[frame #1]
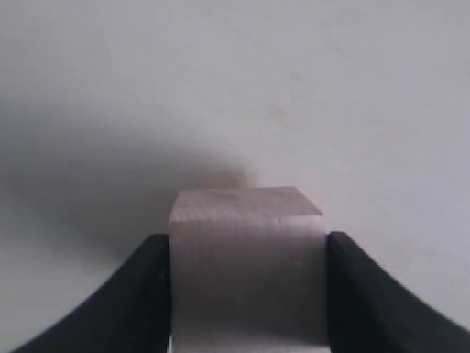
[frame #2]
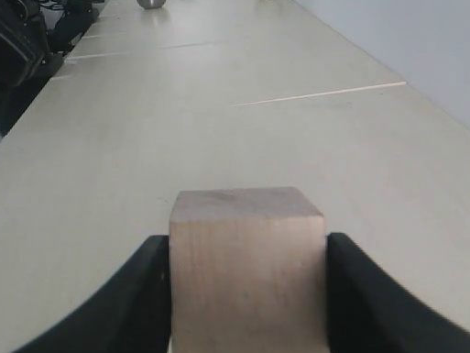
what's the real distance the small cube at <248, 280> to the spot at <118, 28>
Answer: 1455 millimeters
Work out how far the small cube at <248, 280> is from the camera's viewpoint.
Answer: It's 106 millimeters away.
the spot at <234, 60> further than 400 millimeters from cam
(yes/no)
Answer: yes
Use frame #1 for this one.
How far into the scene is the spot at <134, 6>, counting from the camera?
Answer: About 151 millimeters from the camera.
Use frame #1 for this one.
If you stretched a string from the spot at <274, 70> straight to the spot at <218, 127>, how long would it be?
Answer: Around 28 millimeters, point to point.
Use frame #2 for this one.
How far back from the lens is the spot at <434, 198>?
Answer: I'd say 503 millimeters.
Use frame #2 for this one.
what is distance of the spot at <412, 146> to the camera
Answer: Roughly 598 millimeters from the viewpoint.
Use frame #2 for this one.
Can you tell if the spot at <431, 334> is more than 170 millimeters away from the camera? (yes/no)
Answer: no
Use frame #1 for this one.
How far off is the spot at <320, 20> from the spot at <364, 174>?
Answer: Estimated: 57 millimeters.
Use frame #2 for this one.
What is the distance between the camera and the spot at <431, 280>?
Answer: Estimated at 407 millimeters.
